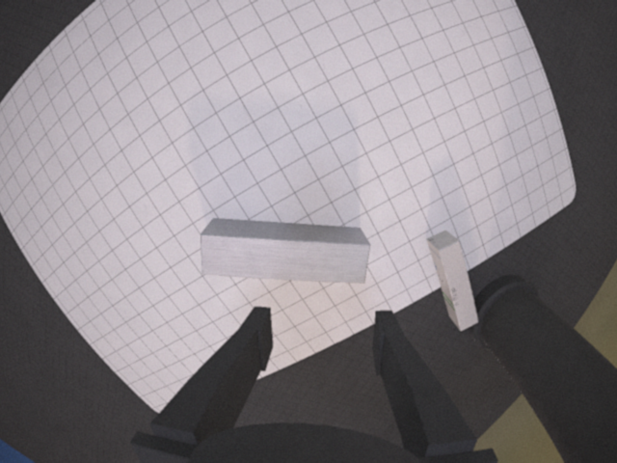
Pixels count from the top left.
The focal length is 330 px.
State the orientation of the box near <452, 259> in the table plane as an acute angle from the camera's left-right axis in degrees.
66 degrees.

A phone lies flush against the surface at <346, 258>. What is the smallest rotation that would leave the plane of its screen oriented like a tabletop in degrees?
0 degrees.

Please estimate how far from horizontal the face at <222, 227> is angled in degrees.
90 degrees.

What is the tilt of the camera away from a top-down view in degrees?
19 degrees.

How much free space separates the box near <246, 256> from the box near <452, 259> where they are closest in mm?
63 millimeters.

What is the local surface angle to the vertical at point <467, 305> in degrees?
90 degrees.

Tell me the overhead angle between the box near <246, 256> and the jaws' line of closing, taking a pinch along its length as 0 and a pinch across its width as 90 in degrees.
5 degrees.

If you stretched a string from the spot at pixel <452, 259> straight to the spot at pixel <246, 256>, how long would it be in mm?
170 millimeters.

